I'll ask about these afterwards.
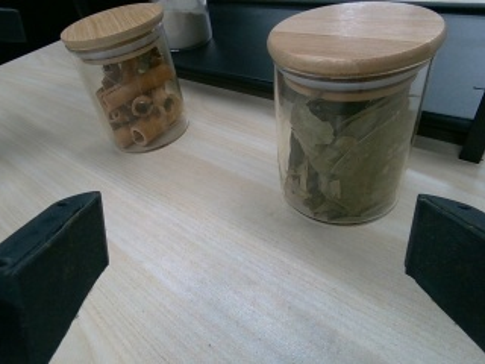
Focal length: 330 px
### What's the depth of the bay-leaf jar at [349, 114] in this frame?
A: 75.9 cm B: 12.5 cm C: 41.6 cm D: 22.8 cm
B

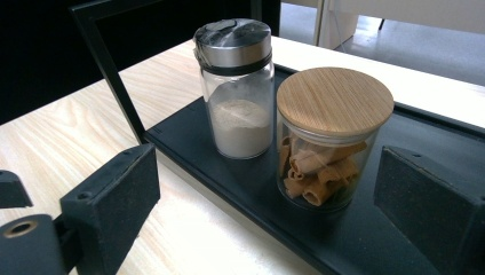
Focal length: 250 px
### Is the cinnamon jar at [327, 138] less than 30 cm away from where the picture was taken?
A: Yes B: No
A

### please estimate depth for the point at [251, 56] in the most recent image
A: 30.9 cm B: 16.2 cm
B

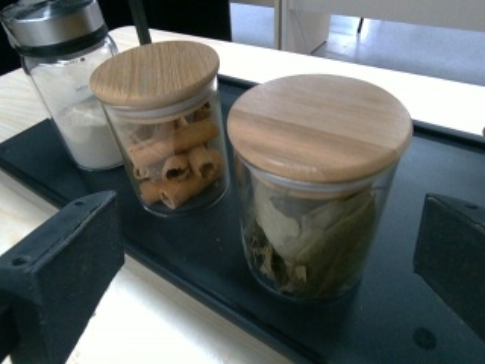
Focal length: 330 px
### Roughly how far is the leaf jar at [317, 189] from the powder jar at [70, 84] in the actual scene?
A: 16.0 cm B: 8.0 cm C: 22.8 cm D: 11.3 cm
A

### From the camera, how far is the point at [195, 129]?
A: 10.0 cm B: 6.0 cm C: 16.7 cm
C

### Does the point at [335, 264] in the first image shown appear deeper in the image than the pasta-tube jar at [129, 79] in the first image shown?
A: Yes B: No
B

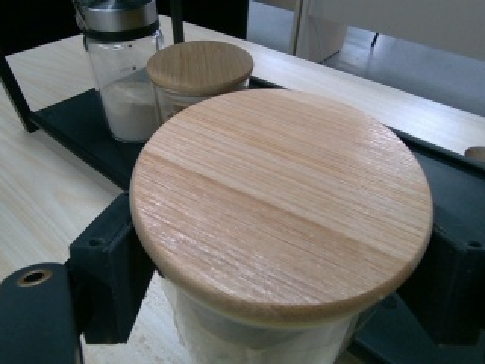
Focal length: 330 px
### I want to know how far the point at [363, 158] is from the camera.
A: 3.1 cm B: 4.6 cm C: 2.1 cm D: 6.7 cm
D

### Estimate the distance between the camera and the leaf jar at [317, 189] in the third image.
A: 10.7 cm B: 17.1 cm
A

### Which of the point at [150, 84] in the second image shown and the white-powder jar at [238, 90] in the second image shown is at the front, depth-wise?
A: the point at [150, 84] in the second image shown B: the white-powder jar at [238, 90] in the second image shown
B

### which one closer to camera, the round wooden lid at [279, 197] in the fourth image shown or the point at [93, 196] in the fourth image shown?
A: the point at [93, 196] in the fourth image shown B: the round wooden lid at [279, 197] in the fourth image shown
B

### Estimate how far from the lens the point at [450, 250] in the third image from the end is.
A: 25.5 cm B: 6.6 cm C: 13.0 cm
B

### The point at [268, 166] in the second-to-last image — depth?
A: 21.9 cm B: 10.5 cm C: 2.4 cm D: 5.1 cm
B

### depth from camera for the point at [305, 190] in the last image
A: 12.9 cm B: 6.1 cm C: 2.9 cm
B

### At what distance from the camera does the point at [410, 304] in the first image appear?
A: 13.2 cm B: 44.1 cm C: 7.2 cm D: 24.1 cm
A

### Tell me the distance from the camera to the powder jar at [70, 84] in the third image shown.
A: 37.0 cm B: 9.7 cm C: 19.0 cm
C

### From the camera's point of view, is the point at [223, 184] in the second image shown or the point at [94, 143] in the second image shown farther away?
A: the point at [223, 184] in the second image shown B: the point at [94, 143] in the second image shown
B

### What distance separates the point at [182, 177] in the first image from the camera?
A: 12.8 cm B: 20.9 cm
B

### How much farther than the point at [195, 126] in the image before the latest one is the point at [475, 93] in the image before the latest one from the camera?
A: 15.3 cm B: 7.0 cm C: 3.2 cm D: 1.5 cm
A

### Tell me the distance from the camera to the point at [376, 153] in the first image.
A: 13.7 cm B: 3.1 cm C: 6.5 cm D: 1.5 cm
A

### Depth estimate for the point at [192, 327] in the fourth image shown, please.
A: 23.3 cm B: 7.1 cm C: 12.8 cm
B

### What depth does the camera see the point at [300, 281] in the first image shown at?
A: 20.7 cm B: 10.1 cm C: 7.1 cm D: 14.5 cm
D

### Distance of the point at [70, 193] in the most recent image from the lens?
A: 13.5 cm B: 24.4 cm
B

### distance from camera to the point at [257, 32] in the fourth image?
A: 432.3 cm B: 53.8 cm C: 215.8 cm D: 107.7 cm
C

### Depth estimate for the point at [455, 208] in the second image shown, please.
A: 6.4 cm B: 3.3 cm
A

